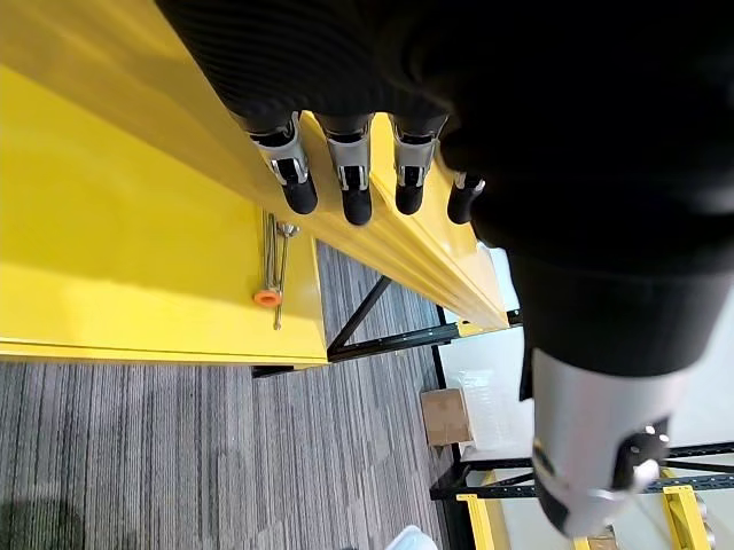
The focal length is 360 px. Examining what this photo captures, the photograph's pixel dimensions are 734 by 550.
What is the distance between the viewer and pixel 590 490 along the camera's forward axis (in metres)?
0.081

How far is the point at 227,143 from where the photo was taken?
0.427ft

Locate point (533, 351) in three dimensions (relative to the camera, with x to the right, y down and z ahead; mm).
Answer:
(34, 12, 76)

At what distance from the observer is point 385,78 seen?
0.238 ft

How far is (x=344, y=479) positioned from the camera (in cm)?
106.1

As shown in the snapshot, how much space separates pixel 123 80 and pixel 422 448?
1674mm

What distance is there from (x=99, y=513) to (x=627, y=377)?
0.747m

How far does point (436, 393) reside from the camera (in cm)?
168.5

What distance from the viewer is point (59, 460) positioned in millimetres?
526

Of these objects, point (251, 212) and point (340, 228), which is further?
point (251, 212)

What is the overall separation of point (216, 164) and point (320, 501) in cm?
102.1

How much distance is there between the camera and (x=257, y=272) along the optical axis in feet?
2.215

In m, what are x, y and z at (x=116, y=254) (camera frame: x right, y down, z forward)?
(-0.326, -0.051, 0.456)

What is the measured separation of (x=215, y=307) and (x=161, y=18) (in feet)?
1.728

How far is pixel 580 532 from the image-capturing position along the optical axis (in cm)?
9.2

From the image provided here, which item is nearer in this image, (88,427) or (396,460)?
(88,427)

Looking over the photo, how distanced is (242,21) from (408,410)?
1.605 meters

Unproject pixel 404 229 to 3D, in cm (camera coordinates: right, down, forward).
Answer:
(1.6, -3.7, 20.2)

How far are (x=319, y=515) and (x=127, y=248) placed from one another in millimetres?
817

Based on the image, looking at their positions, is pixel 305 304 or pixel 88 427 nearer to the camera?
pixel 88 427

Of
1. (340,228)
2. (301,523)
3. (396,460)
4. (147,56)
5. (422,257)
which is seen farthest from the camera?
(396,460)

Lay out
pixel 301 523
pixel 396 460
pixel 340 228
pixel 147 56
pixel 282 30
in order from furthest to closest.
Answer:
pixel 396 460 > pixel 301 523 > pixel 340 228 > pixel 147 56 > pixel 282 30

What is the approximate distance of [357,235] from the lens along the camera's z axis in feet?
0.665
